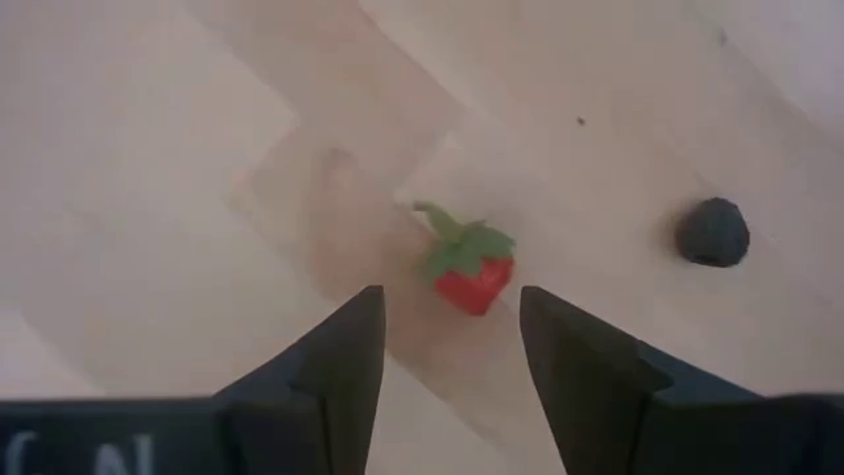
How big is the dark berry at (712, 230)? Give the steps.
Actual size ≈ 2.7 cm
Endpoints: (712, 198), (712, 265)
Size in the image = 265 - 198 = 67 px
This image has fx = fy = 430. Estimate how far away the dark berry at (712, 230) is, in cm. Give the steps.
Depth = focal length × actual size / size in the image = 430 × 2.7 / 67 = 17.3 cm
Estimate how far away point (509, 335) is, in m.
0.178
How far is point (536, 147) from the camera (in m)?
0.179
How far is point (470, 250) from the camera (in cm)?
15.0
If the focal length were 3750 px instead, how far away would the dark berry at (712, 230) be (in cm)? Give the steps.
Depth = focal length × actual size / size in the image = 3750 × 2.7 / 67 = 151.1 cm
